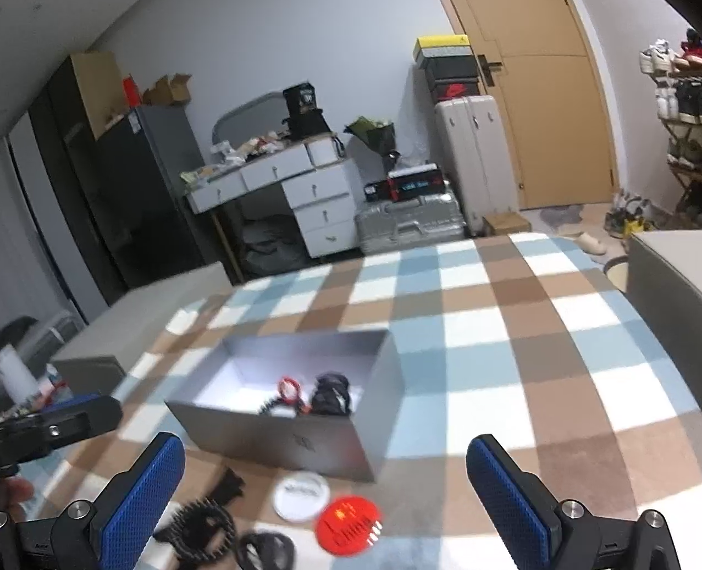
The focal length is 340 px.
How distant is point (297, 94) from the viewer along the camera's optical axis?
1540mm

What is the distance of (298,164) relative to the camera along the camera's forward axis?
1.660 metres

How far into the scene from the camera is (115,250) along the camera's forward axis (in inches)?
84.43

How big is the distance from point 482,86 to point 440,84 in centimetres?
33.0

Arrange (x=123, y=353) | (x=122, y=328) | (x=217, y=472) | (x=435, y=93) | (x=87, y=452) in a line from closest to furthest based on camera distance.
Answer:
(x=217, y=472)
(x=87, y=452)
(x=123, y=353)
(x=122, y=328)
(x=435, y=93)

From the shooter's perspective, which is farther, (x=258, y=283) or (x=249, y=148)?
(x=249, y=148)

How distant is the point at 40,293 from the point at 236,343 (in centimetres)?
333.6

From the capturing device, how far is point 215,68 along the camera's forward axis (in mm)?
1865

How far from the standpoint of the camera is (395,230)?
1493mm

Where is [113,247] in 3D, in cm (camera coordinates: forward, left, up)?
(213.6, 179.9, 36.0)

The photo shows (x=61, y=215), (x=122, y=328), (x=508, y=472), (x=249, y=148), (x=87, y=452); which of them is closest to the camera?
(x=508, y=472)

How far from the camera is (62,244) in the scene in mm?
2189

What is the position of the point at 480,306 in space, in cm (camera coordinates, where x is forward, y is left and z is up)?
(36.3, -14.6, -2.1)

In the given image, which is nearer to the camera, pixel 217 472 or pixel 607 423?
pixel 607 423

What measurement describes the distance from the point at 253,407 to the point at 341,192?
1.529m

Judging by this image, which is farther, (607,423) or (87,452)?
(87,452)

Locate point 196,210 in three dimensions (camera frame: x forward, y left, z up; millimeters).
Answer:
(1926, 943, 493)

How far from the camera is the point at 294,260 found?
200.5 cm

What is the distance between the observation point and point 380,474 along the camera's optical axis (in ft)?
0.673

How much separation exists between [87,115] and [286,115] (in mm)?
1454

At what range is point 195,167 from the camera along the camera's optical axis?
208.0 cm

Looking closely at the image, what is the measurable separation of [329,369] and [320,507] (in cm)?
12.7

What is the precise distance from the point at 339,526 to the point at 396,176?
4.584 ft
